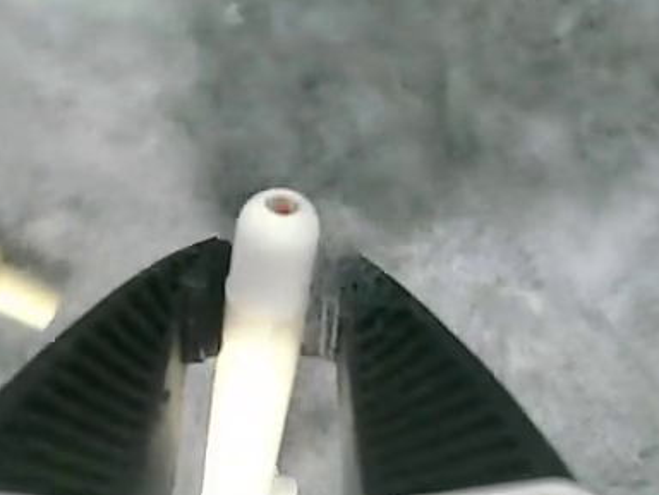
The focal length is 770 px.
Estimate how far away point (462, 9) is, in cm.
11.5
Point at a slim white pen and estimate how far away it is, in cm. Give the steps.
Location: (256, 387)
Edge pixels: (215, 365), (296, 374)
Span in the image = sqrt((296 - 215)**2 + (374 - 365)**2) = 81 px
Actual span ~ 1.3 cm
Depth = focal length * actual span / span in the image = 770 * 1.3 / 81 = 12.4 cm
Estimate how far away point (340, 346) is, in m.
0.109
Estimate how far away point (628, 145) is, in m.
0.124
